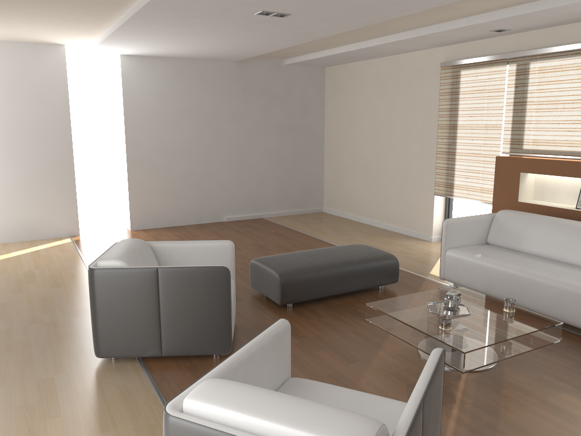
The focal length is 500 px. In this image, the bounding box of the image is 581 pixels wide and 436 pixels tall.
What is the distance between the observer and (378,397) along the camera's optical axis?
220 centimetres

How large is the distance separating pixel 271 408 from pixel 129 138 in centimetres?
639

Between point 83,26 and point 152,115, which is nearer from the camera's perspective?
point 83,26

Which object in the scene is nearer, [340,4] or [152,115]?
[340,4]

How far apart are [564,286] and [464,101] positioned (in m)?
2.96

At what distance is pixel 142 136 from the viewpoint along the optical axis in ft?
24.1

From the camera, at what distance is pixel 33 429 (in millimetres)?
2610

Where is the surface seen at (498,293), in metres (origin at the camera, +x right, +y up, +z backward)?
(1.79, -0.65, -4.33)

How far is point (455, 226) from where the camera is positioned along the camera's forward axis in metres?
4.85

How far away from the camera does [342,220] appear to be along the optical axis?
8.26m

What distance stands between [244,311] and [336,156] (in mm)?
4836

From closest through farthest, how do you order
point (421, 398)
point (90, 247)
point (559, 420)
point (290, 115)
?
point (421, 398)
point (559, 420)
point (90, 247)
point (290, 115)

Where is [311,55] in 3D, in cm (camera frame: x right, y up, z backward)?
(31, 242, -752)

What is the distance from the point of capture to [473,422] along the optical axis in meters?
2.67

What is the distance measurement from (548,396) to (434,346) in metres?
0.69

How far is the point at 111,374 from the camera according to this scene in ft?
10.4

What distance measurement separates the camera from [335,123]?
853cm

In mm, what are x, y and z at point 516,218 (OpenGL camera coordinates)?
(2182, -8, -4856)

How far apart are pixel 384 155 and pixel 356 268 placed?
11.0ft

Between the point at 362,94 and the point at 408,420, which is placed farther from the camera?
the point at 362,94

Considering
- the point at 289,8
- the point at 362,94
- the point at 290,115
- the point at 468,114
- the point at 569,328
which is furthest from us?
the point at 290,115

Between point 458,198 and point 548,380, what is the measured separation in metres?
3.43

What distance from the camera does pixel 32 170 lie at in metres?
6.71
